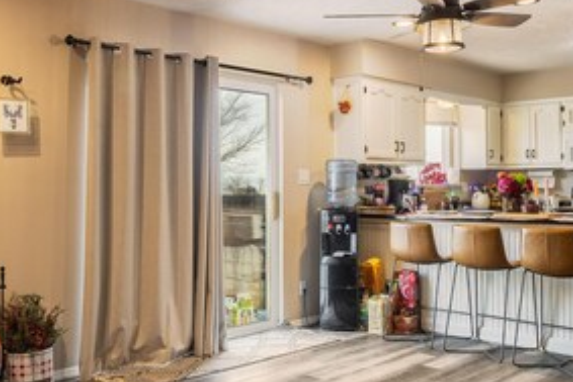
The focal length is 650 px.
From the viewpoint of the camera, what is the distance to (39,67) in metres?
3.94

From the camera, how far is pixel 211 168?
184 inches

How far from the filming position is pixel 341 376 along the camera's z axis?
4.15 m

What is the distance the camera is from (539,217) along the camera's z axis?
4991 mm

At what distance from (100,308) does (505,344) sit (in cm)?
298

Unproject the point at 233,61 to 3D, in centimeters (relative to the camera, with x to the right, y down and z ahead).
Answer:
(-42, -101, 511)

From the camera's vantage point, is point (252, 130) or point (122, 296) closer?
point (122, 296)

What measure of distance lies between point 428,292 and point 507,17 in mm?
2437

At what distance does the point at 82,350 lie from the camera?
3.97 meters

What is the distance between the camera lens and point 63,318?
4048 mm

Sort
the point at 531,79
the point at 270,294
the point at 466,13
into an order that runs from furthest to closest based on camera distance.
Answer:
1. the point at 531,79
2. the point at 270,294
3. the point at 466,13

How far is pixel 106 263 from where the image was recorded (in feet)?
13.8

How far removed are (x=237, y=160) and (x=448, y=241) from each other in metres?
1.83

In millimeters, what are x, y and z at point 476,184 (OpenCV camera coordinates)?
(2261, -68, 7931)

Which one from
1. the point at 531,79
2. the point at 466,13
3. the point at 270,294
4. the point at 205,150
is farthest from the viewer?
the point at 531,79

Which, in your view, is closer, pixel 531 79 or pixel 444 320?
pixel 444 320

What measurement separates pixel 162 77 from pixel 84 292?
4.99 feet

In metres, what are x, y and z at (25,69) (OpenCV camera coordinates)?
(-1.57, -0.73, 3.87)

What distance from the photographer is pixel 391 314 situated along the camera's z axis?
5361mm

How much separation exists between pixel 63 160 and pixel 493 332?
3418mm

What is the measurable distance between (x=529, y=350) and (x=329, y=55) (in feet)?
9.84

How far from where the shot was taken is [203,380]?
4.04 metres
